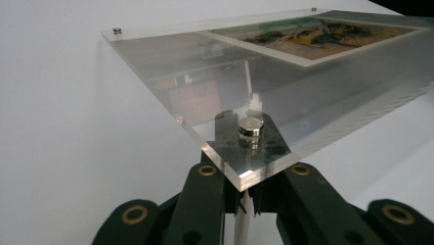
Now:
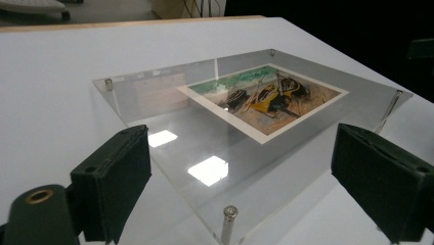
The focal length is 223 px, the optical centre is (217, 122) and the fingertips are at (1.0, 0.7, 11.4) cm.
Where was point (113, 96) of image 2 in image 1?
[122, 46]
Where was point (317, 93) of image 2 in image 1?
[381, 31]
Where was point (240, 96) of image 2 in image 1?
[272, 35]
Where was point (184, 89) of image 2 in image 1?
[203, 32]
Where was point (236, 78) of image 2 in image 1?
[268, 24]
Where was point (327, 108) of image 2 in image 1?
[398, 40]
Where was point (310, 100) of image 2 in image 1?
[372, 35]
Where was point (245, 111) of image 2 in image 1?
[279, 44]
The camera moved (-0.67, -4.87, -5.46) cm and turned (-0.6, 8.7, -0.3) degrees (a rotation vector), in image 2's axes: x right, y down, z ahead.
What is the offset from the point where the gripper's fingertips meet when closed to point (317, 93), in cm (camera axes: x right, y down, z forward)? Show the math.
Same point in image 1: (381, 31)
Lens distortion: small
With the camera's turn undone = (381, 31) rotated by (0.6, -8.7, 0.3) degrees = (335, 37)
Parallax in y = 37 - 93 = -56 px
Pixels from centre = 37 - 122 = -85 px
Depth = (focal length * move down - pixels from centre * move ahead) / parallax = (223 * (-4.87) - (-85) * (-5.46)) / (-56) = (-1086.01 - 464.1) / (-56) = -1550.11 / (-56) = 27.7 cm
Right of the camera ~ 12.6 cm
Down from the camera ~ -3.7 cm
From the fingertips = (right, down, depth) - fingertips = (12.6, -3.7, 27.7) - (1.0, 0.7, 11.4) = (11.6, -4.4, 16.3) cm
Between the fingers? no
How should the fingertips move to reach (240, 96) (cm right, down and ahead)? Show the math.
Same point in image 1: (272, 35)
Lens distortion: small
With the camera's turn undone = (272, 35) rotated by (0.6, -8.7, 0.3) degrees = (238, 35)
Parallax in y = 35 - 96 = -61 px
Pixels from centre = 35 - 122 = -87 px
Depth = (focal length * move down - pixels from centre * move ahead) / parallax = (223 * (-4.87) - (-87) * (-5.46)) / (-61) = (-1086.01 - 475.02) / (-61) = -1561.03 / (-61) = 25.6 cm
Right of the camera = (x - centre x) * depth / focal length = (240 - 217) * 25.6 / 223 = 2.6 cm
Down from the camera = (y - centre y) * depth / focal length = (96 - 122) * 25.6 / 223 = -3.0 cm
From the fingertips = (right, down, depth) - fingertips = (2.6, -3.0, 25.6) - (1.0, 0.7, 11.4) = (1.6, -3.7, 14.2) cm
Between the fingers? no
